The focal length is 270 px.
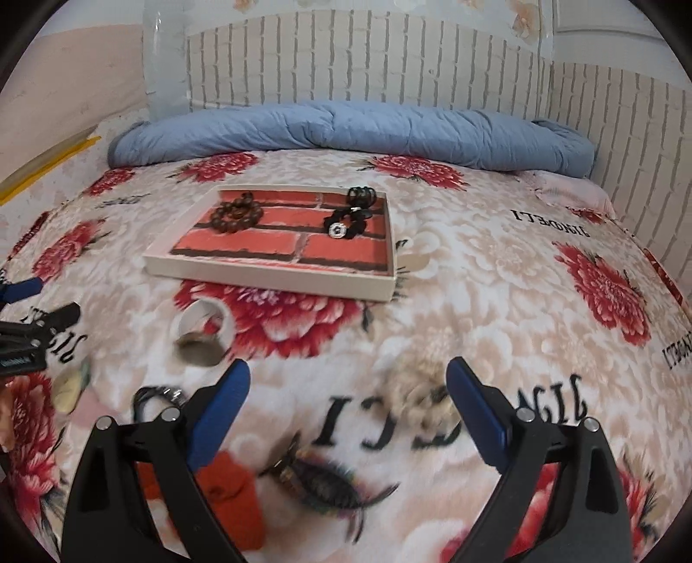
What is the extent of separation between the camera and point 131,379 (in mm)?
192

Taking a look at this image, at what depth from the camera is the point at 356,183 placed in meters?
0.536

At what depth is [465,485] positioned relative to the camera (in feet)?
0.468

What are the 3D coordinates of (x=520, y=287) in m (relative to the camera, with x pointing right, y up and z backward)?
(0.241, -0.004, -0.315)

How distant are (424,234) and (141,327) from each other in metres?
0.413

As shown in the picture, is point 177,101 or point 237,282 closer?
point 237,282

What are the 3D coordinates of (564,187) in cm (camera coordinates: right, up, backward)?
(71.7, 31.8, -61.6)

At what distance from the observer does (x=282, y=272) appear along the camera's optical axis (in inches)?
10.96

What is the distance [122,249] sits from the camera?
34.7 cm

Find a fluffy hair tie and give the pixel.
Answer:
(422, 396)

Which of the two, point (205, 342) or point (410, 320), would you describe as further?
point (410, 320)

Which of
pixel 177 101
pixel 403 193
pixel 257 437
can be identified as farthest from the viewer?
pixel 177 101

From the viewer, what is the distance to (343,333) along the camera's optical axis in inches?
10.37

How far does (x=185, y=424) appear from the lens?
6.4 cm

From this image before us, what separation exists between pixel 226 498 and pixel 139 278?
12.41 inches

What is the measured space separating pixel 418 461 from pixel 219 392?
0.524 feet

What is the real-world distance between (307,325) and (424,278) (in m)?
0.157

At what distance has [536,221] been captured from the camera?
0.487m
